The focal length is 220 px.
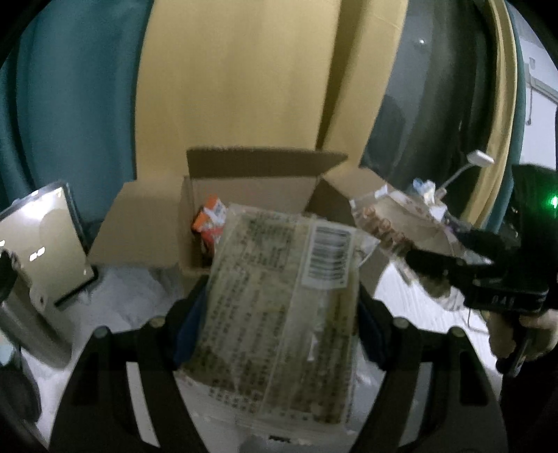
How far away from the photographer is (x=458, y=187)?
79.2 cm

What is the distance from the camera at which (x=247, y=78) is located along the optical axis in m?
0.264

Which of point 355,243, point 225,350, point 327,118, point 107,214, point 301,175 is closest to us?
point 225,350

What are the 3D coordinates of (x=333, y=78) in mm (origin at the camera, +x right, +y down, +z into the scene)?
(103, -272, 319)

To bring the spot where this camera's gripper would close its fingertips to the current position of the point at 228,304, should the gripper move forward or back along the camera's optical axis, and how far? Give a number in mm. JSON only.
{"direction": "back", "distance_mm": 35}

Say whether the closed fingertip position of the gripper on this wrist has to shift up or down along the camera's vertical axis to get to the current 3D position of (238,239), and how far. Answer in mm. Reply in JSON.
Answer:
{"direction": "up", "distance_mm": 27}

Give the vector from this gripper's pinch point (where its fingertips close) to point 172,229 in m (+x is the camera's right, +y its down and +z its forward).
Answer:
(-0.116, -0.031, 0.086)

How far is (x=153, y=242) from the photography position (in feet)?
0.639

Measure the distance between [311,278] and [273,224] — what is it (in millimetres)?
39

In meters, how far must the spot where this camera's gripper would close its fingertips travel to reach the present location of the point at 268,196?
0.308

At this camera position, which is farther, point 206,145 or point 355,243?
point 206,145

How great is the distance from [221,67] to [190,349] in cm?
32.6

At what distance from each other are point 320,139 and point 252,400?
1.385 feet

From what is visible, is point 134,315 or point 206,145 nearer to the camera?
point 134,315

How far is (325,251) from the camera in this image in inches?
4.35

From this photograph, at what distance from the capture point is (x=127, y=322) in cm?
21.9

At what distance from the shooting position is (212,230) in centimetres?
31.6

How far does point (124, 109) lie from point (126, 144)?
61 millimetres

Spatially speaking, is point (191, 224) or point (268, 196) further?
point (268, 196)

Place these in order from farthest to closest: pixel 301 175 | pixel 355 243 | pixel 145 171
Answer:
pixel 301 175
pixel 145 171
pixel 355 243

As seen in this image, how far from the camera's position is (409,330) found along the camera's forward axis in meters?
0.064

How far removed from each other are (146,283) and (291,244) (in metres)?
0.278

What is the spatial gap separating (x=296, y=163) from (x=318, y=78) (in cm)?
16.4

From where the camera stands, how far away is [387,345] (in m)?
0.063

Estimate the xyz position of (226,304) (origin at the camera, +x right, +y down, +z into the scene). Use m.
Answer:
(-0.025, 0.038, 0.096)

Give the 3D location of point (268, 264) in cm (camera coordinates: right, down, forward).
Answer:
(-0.5, 2.0, 10.8)

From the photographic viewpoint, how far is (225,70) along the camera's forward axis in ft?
0.797
